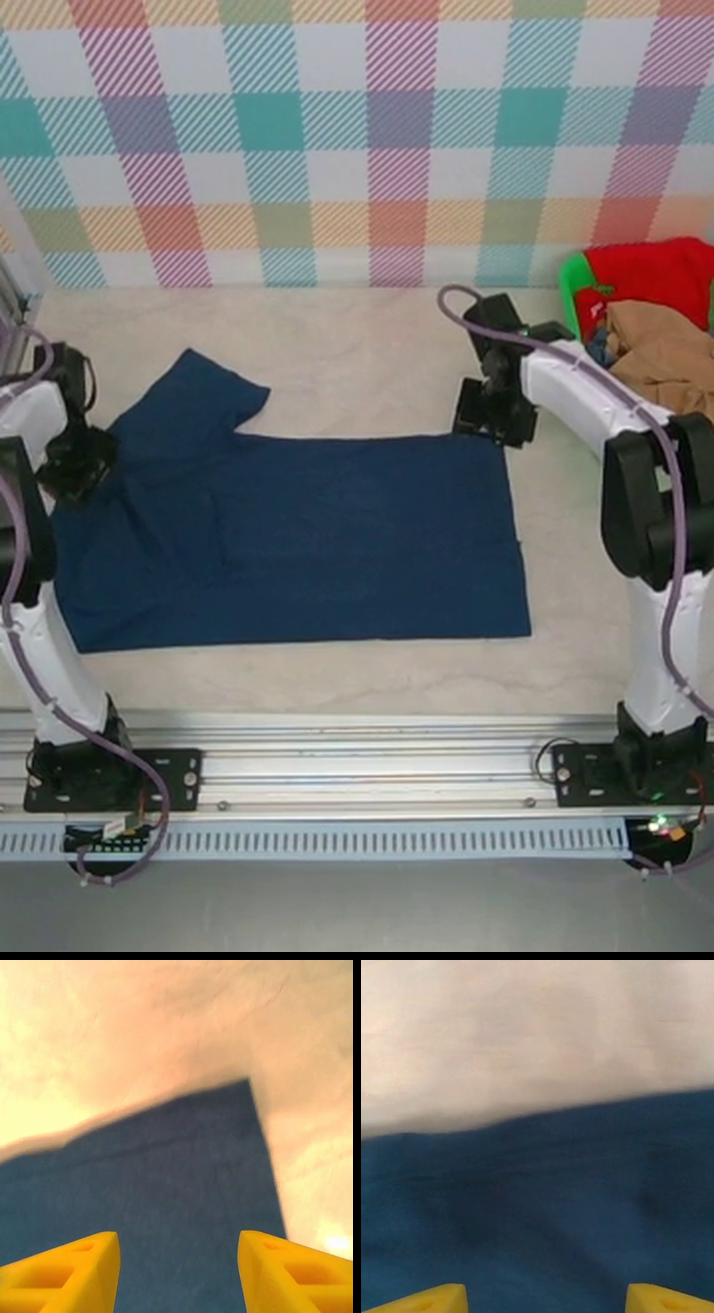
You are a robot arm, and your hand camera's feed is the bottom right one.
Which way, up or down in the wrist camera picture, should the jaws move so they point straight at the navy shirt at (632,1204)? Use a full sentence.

As shown by the wrist cam, the gripper reaches the navy shirt at (632,1204) in aim by moving up.

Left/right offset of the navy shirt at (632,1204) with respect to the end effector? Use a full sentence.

The horizontal offset in the image from the tool tip to the navy shirt at (632,1204) is 0.023 metres to the right.

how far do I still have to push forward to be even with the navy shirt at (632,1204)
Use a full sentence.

Along the tool axis, the navy shirt at (632,1204) sits beyond the tool tip by 0.021 metres.

